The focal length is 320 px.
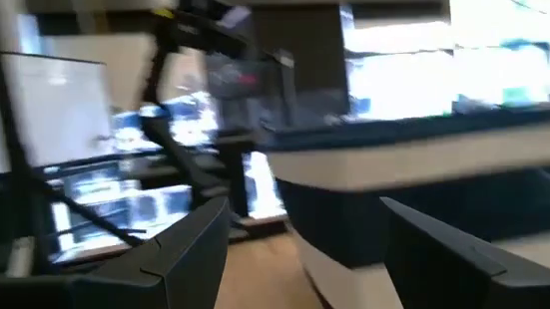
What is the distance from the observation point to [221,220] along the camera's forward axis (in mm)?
91

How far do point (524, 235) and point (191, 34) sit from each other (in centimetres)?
64.5

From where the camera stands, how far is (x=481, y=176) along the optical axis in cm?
24.7

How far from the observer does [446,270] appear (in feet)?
0.226

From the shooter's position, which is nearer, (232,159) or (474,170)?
(474,170)

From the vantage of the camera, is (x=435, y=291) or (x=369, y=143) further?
(x=369, y=143)

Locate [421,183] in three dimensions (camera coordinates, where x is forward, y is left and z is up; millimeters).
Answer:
(244, -111, -22)

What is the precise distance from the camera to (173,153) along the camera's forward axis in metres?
0.772

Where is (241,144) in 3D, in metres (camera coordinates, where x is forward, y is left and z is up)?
(1.169, 0.123, 0.038)

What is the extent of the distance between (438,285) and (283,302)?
1.567 feet

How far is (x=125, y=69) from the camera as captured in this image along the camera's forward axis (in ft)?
10.424

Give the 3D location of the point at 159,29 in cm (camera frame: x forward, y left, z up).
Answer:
(76.0, 27.5, 29.7)

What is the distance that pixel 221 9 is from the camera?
25.54 inches

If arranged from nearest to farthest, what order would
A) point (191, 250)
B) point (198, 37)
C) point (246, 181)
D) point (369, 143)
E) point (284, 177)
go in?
1. point (191, 250)
2. point (369, 143)
3. point (284, 177)
4. point (198, 37)
5. point (246, 181)

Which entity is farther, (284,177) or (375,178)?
(284,177)

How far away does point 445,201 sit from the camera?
0.248 m

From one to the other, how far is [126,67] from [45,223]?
2876mm

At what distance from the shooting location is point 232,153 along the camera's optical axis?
45.94 inches

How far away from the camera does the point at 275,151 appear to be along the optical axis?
363 millimetres

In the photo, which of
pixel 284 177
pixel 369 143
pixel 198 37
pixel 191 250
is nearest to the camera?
pixel 191 250

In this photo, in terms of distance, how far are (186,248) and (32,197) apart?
0.765m

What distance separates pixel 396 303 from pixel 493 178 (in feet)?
0.407

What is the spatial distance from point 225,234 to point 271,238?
72.0 cm
